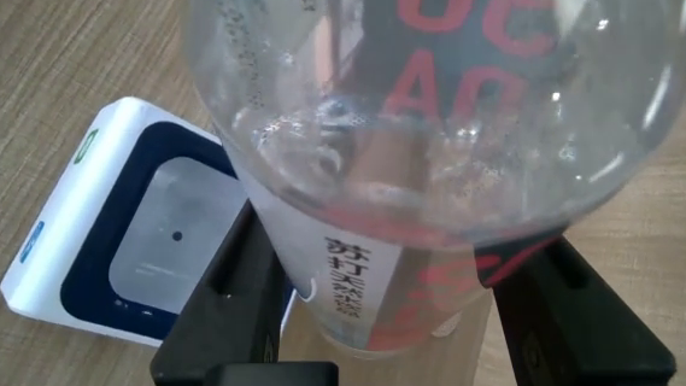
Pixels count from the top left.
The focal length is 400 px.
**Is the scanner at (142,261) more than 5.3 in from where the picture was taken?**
yes

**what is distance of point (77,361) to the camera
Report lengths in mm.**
about 211 mm

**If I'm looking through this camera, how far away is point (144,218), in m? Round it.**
about 0.18 m

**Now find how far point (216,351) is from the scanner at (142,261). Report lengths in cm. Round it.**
about 12 cm

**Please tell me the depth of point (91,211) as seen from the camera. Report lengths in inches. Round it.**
about 6 in

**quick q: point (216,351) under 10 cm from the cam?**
yes

